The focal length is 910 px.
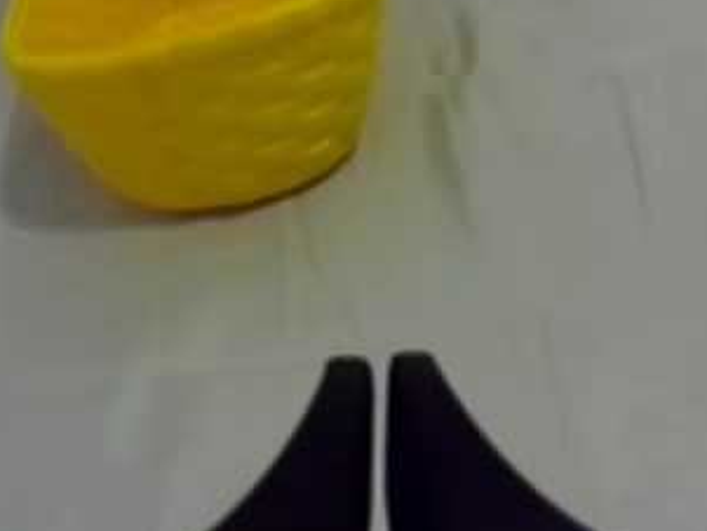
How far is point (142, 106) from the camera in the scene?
0.398 meters

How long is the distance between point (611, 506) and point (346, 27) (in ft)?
0.773

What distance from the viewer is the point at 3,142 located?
1.825ft

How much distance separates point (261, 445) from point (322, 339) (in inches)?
2.29

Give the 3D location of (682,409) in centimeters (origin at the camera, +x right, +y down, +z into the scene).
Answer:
(13.2, 5.9, 34.6)

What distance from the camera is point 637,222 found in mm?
420

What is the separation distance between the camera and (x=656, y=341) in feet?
1.217

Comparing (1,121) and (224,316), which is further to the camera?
(1,121)

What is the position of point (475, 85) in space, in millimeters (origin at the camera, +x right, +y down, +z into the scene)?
(70, -103, 511)

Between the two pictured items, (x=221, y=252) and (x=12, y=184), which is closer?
(x=221, y=252)

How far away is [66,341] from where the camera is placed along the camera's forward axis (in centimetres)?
42.9

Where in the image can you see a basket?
(198,22)

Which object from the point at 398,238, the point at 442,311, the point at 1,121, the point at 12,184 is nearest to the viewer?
the point at 442,311

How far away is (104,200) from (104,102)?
111 millimetres

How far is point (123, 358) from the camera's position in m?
0.416

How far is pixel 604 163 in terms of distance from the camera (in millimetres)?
450

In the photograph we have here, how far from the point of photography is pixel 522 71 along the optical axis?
0.514 metres
